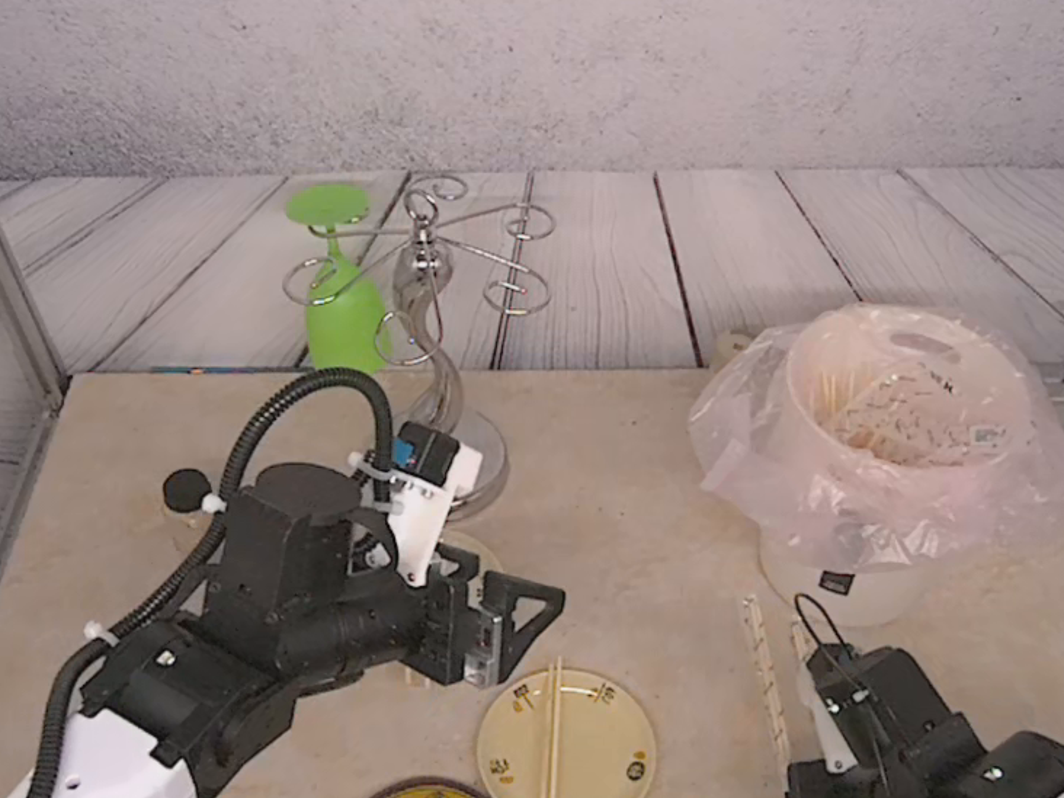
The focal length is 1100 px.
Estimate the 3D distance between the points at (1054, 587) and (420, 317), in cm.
66.0
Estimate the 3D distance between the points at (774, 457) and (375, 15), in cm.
51.7
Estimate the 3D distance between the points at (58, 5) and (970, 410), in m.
0.849
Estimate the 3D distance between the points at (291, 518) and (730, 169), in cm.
69.7
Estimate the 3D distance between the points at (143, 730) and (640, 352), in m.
0.846
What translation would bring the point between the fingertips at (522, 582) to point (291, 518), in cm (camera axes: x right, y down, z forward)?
-11.7, -5.3, -18.5
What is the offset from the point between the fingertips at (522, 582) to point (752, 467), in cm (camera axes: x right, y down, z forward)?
18.7, -7.5, 15.6
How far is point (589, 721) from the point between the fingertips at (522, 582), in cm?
26.3
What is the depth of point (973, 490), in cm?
83.5
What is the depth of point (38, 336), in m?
1.210
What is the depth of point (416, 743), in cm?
95.3
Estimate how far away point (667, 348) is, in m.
1.245
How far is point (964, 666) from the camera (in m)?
1.000
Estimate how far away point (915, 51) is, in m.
0.987
